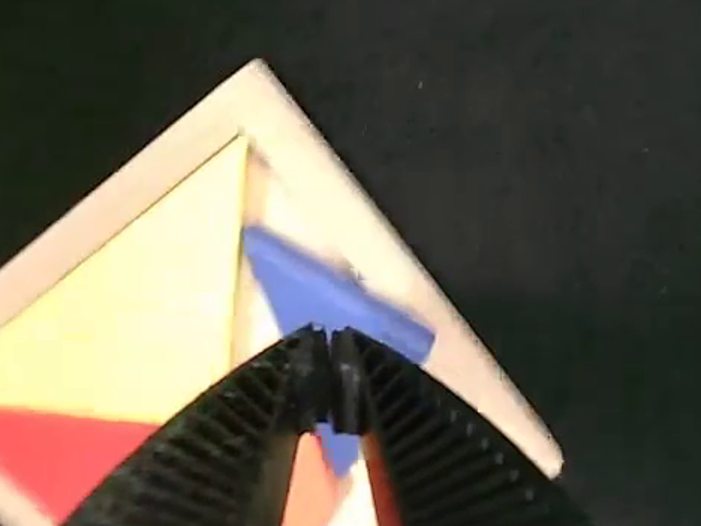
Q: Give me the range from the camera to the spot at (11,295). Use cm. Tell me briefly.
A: I'd say 15.6cm.
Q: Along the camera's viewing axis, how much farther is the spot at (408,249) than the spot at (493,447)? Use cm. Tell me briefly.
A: Around 6.3cm, I think.
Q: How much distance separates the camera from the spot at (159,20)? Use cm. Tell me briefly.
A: About 14.2cm.
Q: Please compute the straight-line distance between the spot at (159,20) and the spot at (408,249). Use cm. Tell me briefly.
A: Best guess: 7.3cm.
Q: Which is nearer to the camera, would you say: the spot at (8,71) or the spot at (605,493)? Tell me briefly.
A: The spot at (8,71) is closest.
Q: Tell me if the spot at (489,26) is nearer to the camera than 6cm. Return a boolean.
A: False
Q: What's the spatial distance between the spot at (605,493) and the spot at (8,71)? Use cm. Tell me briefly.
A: Around 17.7cm.
